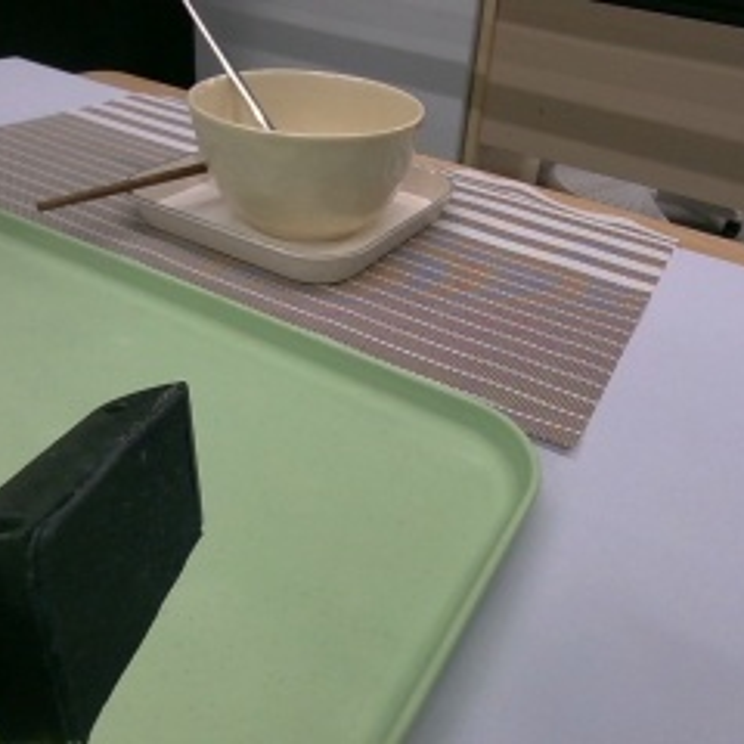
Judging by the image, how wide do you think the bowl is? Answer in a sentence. The width across the bowl works out to 10.0 cm.
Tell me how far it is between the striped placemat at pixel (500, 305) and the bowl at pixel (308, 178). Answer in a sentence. Going straight from the striped placemat at pixel (500, 305) to the bowl at pixel (308, 178) covers 11.1 cm.
